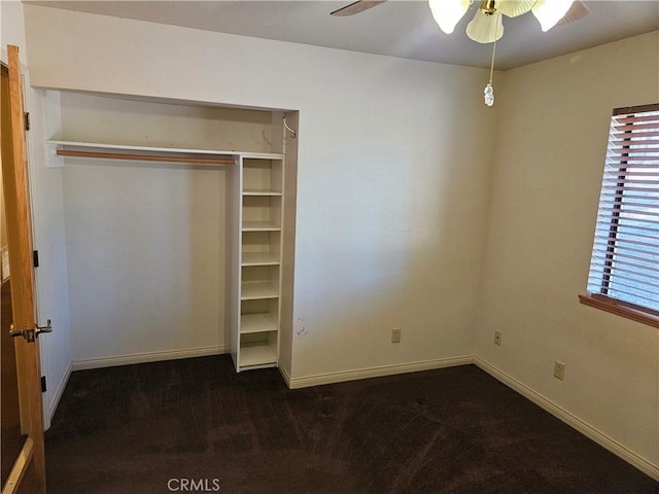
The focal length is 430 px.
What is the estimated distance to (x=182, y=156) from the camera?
338 centimetres

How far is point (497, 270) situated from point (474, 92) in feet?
4.76

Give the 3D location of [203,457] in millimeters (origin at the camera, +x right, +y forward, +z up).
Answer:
(-720, 2479, -1201)

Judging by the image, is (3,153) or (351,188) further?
(351,188)

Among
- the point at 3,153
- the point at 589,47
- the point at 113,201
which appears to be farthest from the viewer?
the point at 113,201

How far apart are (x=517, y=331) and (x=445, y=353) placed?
66 cm

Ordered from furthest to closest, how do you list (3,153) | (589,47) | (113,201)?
(113,201), (589,47), (3,153)

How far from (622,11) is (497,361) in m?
2.59

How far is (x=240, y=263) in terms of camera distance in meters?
3.30

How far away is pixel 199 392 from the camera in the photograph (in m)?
3.18

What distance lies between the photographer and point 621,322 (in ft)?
8.61

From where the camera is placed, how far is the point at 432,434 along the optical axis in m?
2.79

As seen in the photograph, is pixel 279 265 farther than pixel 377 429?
Yes

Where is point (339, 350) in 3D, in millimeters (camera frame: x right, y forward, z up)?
(77, 3439, -819)

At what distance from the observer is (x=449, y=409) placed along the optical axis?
311 centimetres

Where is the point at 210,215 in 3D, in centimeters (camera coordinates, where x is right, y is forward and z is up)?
(-99, 362, 26)

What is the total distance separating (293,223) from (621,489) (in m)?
2.52

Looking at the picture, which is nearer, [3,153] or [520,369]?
[3,153]

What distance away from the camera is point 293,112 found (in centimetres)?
311

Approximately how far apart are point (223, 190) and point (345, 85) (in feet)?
4.32

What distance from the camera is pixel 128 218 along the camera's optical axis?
3.41 metres

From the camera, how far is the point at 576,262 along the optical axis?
115 inches

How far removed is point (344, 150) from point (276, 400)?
1.87 m
